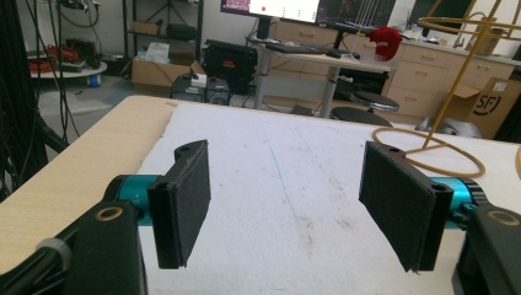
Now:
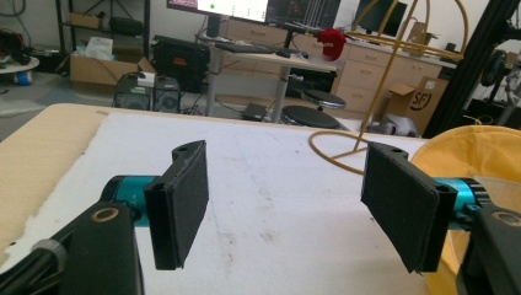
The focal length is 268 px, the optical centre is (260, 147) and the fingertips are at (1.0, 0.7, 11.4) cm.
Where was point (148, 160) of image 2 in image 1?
[218, 145]
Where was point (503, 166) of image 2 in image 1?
out of view
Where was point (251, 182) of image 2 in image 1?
[320, 171]
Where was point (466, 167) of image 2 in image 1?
out of view
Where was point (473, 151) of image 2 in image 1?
out of view
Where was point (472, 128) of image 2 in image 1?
out of view
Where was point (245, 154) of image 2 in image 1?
[309, 145]
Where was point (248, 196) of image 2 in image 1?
[319, 183]
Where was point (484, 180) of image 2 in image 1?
out of view
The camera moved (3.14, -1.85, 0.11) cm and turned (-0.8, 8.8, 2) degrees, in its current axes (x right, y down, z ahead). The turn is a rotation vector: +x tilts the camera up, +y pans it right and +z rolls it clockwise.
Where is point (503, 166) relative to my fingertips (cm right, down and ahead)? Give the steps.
In image 1: out of view, so can't triangulate
Depth by eye ≈ 22.5 cm
Right of the camera ≈ 20.6 cm
Down from the camera ≈ 1.6 cm
Offset = (right, down, depth) - fingertips = (20.6, 1.6, 22.5) - (1.0, 0.7, 11.4) = (19.6, 0.9, 11.1) cm
Between the fingers? no
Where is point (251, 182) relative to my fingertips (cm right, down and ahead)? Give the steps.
In image 1: (320, 171)
Lens distortion: small
Corrected for the turn = (320, 171) rotated by (0.8, -8.8, -2) degrees = (279, 165)
Disparity in x = 279 - 251 = 28 px
Pixels from centre = 279 - 260 = 19 px
Depth = (focal length * move right - pixels from centre * move ahead) / disparity = (268 * 3.14 - 19 * 0.11) / 28 = (841.52 - 2.09) / 28 = 839.43 / 28 = 30.0 cm
Right of the camera = (x - centre x) * depth / focal length = (251 - 260) * 30.0 / 268 = -1.0 cm
Down from the camera = (y - centre y) * depth / focal length = (182 - 147) * 30.0 / 268 = 3.9 cm
Offset = (right, down, depth) - fingertips = (-1.0, 3.9, 30.0) - (1.0, 0.7, 11.4) = (-2.0, 3.2, 18.6) cm
Between the fingers? no
